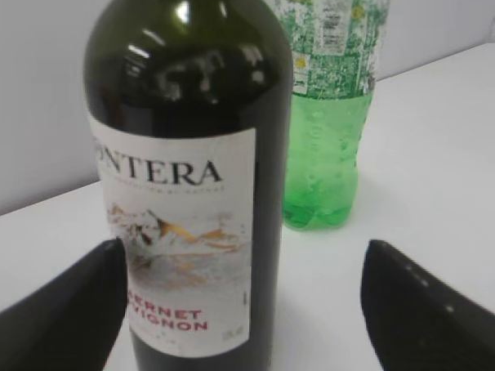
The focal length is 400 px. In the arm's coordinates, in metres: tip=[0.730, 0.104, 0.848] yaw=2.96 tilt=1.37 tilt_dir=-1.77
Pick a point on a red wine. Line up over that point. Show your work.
Red wine: at (189, 58)
Spot straight below the gripper: (236, 316)
Offset right in the image ≈ -0.019 m
Offset up in the image ≈ 0.011 m
Image right, in the arm's axes = (cos(yaw), sin(yaw)) = (cos(2.96), sin(2.96)) = (-0.984, 0.181)
Image up, in the arm's axes = (-sin(yaw), cos(yaw)) = (-0.181, -0.984)
Move = offset right × image right + offset up × image up = -0.019 × (-0.984, 0.181) + 0.011 × (-0.181, -0.984) = (0.017, -0.014) m
Goal = tip + move = (0.730, 0.104) + (0.017, -0.014) = (0.747, 0.090) m
Length of the move = √(0.017² + (-0.014)²) = 0.022 m
Lined up before the move (within 0.02 m)? 0.022 ≥ 0.02, so no
